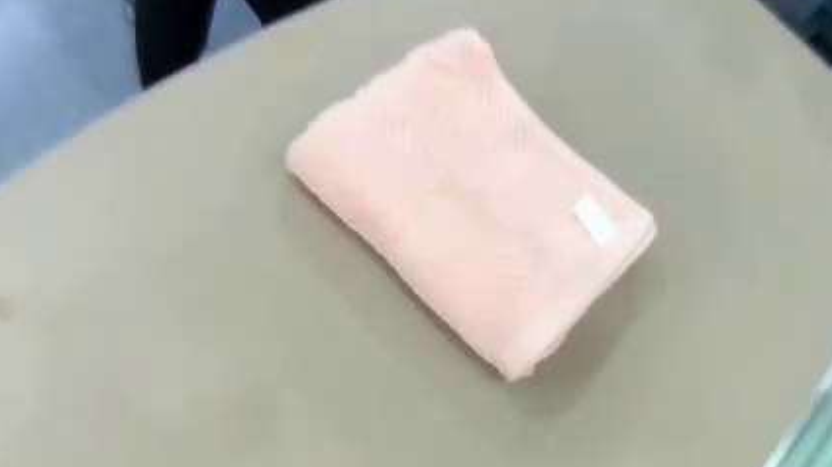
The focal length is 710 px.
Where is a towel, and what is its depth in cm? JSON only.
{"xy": [468, 199], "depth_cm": 52.0}
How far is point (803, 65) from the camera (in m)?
0.835
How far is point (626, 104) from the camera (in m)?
0.695
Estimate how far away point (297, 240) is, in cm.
53.1
